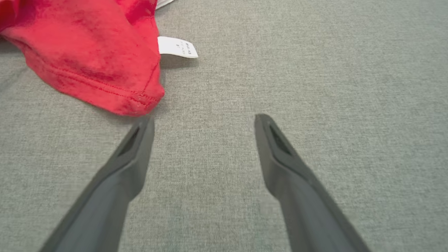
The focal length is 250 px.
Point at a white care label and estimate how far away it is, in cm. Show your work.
Position in the image: (175, 47)
Endpoints: (158, 44), (195, 49)
Size in pixels = √((195 - 158)² + (49 - 44)²) = 37 px
Real size ≈ 3.1 cm
Distance from the camera = focal length · real size / size in pixels = 250 · 3.1 / 37 = 20.9 cm
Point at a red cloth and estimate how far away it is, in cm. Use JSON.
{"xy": [73, 12], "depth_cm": 20.4}
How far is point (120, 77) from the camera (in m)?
0.179
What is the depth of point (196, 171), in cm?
16.1
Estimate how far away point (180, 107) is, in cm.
18.9
